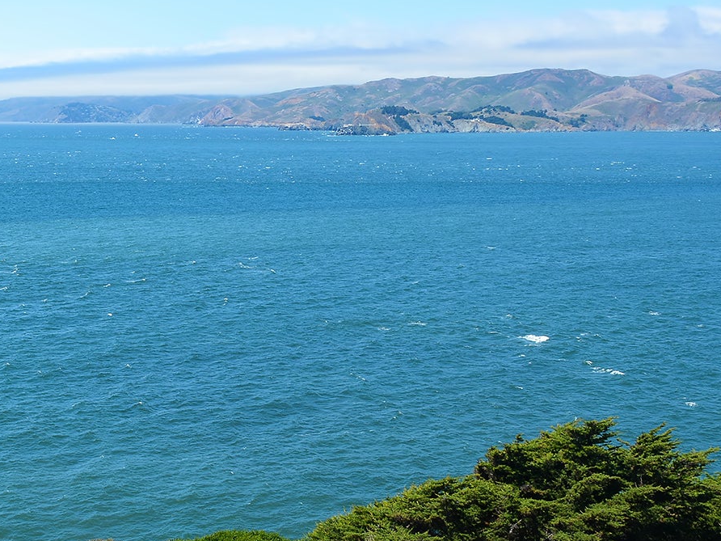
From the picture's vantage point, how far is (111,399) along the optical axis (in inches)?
1983

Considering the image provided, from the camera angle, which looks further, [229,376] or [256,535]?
[229,376]

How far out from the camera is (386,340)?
61554 mm

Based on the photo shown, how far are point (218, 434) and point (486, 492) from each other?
2118 cm

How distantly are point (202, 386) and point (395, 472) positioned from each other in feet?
47.0

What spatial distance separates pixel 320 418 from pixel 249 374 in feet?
25.9

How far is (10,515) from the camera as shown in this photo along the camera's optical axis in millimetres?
38217

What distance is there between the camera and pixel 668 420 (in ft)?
160

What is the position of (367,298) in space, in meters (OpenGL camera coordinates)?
(0.46, -2.04, -73.13)

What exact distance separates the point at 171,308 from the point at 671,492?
151 ft

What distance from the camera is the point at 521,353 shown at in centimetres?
5949

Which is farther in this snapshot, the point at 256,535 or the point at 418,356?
the point at 418,356

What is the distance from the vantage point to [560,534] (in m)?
26.0

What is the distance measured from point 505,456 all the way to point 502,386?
77.9 feet

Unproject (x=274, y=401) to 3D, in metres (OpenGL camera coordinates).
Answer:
(-4.31, -6.55, -50.67)

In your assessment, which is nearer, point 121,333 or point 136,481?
point 136,481

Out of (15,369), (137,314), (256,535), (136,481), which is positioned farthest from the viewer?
(137,314)

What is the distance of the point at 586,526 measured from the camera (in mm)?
26349

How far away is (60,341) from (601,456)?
129ft

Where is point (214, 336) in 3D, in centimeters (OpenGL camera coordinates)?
(-897, -408, -6215)

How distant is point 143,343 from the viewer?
60.3 metres

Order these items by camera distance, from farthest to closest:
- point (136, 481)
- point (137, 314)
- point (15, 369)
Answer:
point (137, 314) → point (15, 369) → point (136, 481)

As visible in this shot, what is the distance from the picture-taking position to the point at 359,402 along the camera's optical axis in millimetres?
50534
